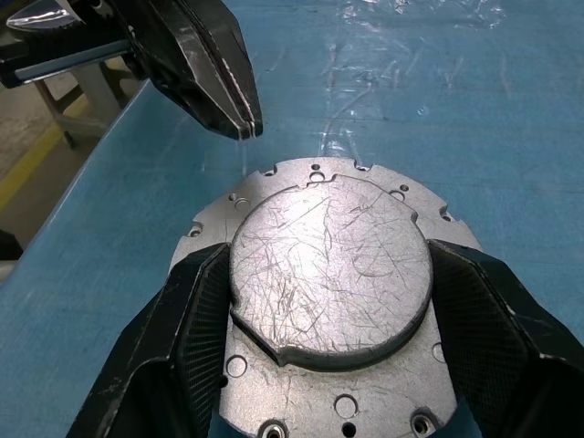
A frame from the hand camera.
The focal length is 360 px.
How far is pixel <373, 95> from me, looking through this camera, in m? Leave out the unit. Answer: 0.212
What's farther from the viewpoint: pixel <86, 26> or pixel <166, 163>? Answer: pixel <166, 163>
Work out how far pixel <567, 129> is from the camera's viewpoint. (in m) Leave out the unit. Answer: 0.183
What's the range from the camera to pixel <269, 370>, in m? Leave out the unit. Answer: 0.083
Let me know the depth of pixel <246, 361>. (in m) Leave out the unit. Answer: 0.085
